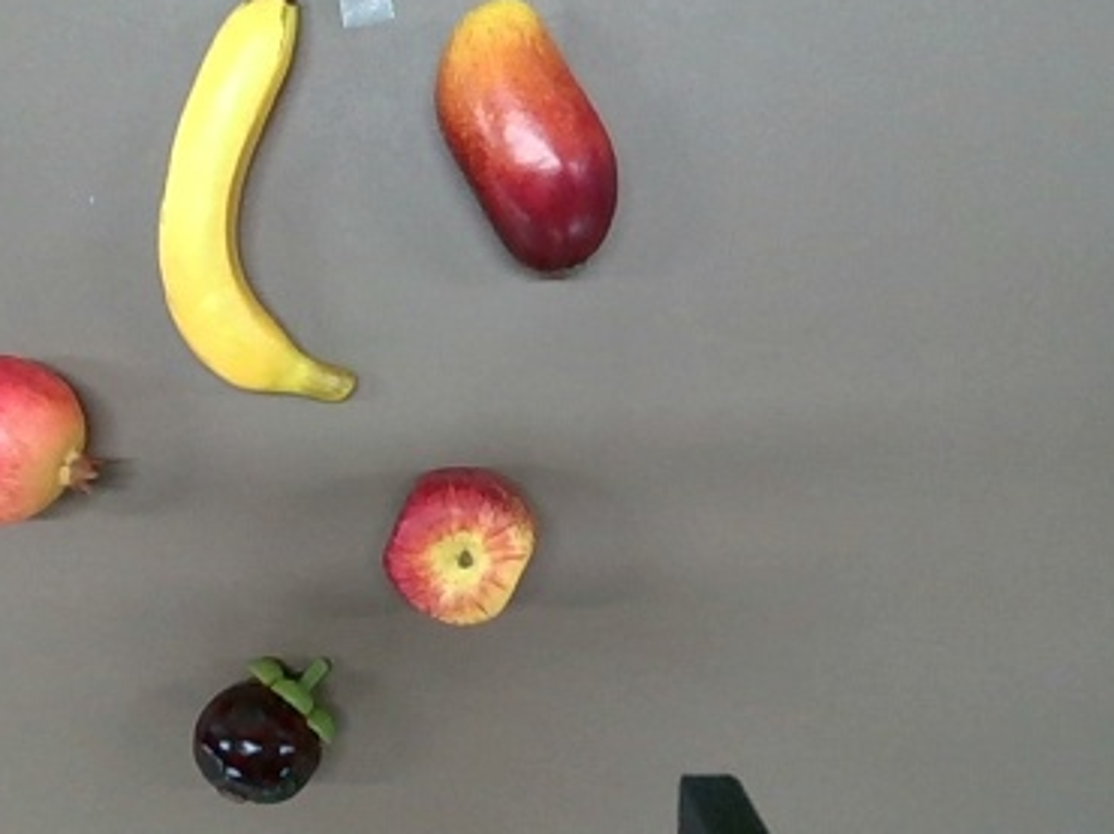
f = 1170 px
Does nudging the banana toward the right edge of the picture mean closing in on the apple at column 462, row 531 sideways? yes
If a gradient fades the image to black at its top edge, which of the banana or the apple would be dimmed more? the banana
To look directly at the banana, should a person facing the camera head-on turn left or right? right
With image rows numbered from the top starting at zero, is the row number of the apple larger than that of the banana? yes
